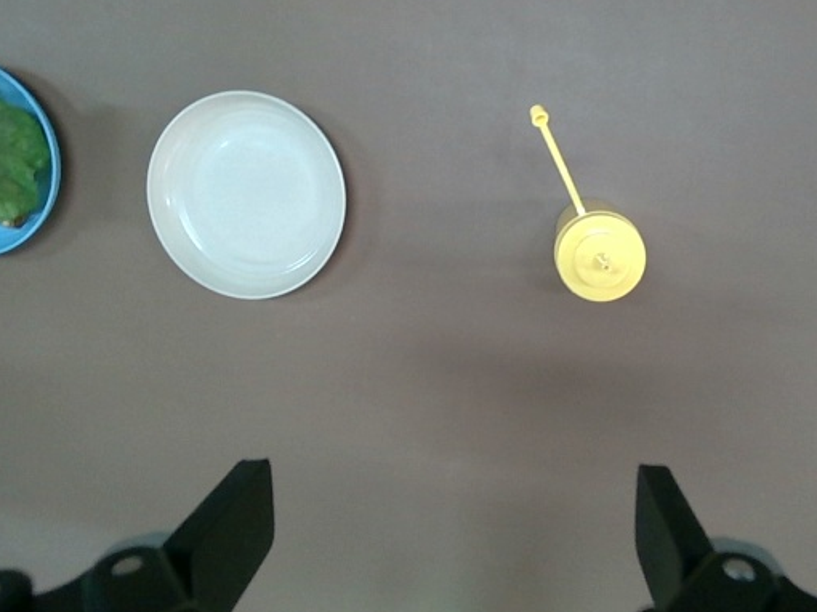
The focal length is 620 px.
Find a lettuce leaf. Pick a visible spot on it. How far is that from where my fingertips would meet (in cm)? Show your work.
Where the fingertips would meet: at (459, 480), depth ≈ 16.4 cm
Lettuce leaf: at (13, 138), depth ≈ 59.8 cm
Forward = object depth - fingertip depth = 59.8 - 16.4 = 43.4 cm
Right of the fingertips ≈ -46.3 cm
Down from the fingertips ≈ -17.3 cm
Total distance = √(forward² + right² + down²) = √(43.4² + (-46.3)² + (-17.3)²) = 65.8 cm
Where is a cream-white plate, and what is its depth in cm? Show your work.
Position in the image: (245, 175)
Edge pixels: (246, 92), (246, 298)
Apparent size = 298 - 92 = 206 px
Real size ≈ 19.9 cm
Distance from the camera = focal length × real size / apparent size = 620 × 19.9 / 206 = 59.9 cm
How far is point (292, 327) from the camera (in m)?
0.632
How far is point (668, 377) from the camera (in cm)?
60.6
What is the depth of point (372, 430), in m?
0.641
